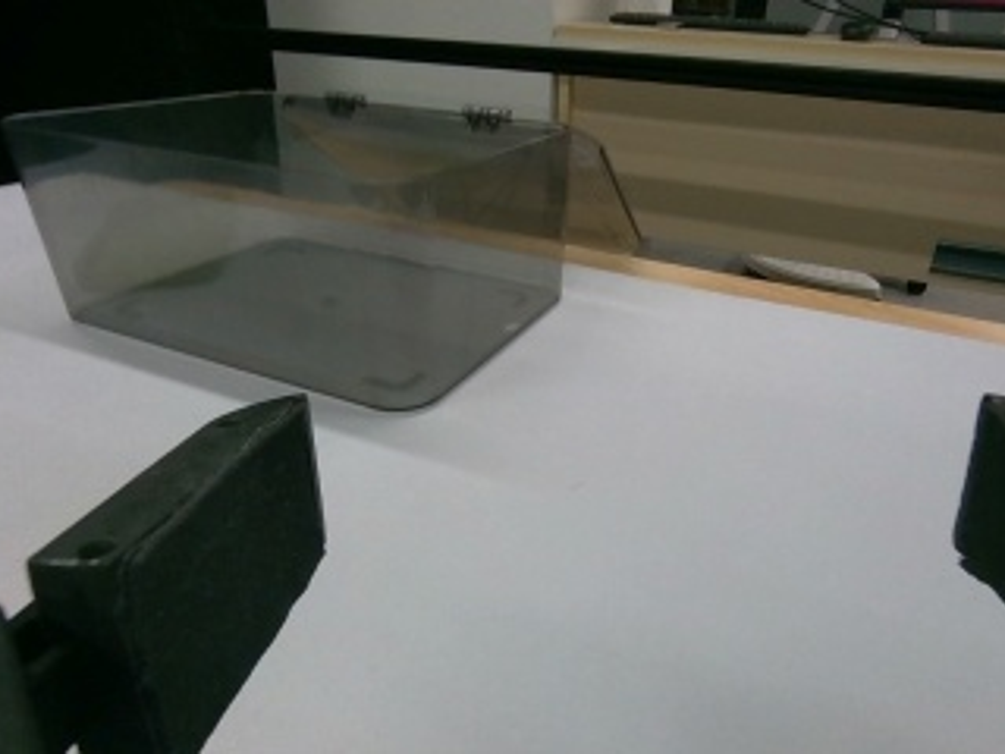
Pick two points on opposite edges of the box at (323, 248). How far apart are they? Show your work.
Physical size: about 25.5 cm
Edge pixels: (39, 222), (561, 271)
Size in pixels = sqrt((561 - 39)^2 + (271 - 222)^2) = 524 px
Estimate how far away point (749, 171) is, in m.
1.377
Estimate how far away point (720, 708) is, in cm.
17.4
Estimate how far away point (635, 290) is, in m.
0.429
